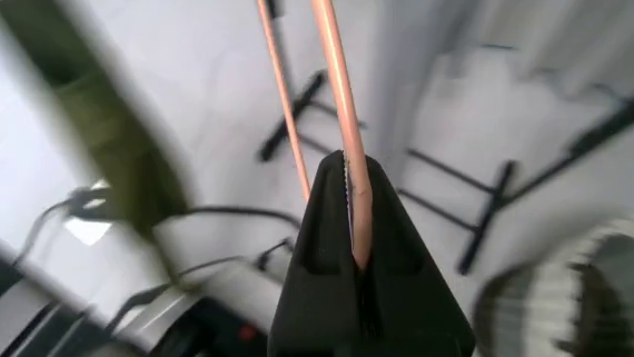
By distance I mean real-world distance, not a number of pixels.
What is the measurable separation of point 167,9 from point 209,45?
30.0cm

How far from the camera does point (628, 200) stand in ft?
3.70

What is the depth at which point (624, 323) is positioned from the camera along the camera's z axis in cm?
87.3

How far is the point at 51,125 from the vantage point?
132.4 cm

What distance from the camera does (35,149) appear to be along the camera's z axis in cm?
128.5

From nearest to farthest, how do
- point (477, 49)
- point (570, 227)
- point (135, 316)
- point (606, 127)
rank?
point (606, 127) → point (135, 316) → point (570, 227) → point (477, 49)

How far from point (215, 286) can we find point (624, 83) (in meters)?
1.44

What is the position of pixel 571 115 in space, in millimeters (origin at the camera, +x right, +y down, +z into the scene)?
(884, -221, 1234)

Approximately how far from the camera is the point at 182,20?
1506 mm

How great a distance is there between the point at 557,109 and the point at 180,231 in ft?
4.44

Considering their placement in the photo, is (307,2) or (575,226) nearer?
(575,226)

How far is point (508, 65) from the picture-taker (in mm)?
1324

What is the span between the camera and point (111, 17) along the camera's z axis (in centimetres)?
153.6

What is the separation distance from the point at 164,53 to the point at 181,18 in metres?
0.19

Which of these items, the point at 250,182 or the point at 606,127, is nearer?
the point at 606,127

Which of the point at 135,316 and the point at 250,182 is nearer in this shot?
the point at 135,316

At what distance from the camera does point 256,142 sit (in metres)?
1.27

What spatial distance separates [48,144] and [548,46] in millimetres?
1762

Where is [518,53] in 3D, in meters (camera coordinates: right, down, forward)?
(0.734, -0.453, 1.290)

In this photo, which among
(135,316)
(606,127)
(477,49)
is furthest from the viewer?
(477,49)

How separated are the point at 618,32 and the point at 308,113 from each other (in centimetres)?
95.9

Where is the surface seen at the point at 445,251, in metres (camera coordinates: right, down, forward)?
(0.391, 0.225, 1.098)

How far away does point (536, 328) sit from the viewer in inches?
25.79
